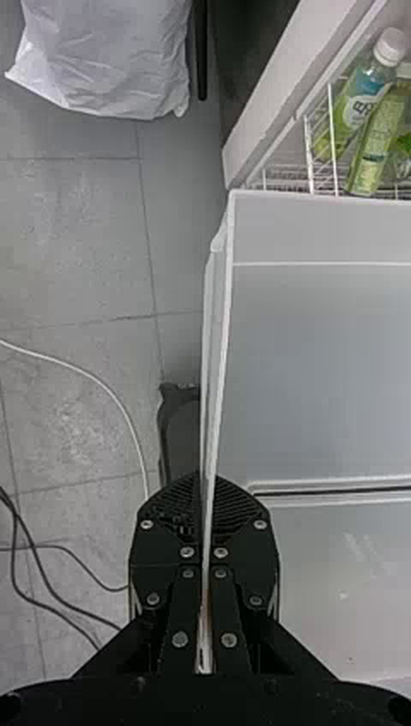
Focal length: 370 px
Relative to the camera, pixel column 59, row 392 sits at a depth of 941 millimetres.
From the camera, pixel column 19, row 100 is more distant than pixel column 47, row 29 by 188 millimetres.
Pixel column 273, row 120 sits 677 millimetres from the camera.
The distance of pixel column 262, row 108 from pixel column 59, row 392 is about 781 millimetres.
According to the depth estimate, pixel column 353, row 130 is 560 millimetres from the camera.
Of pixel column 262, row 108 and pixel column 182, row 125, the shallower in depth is pixel column 262, row 108.
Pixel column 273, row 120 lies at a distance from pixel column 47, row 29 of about 463 millimetres.
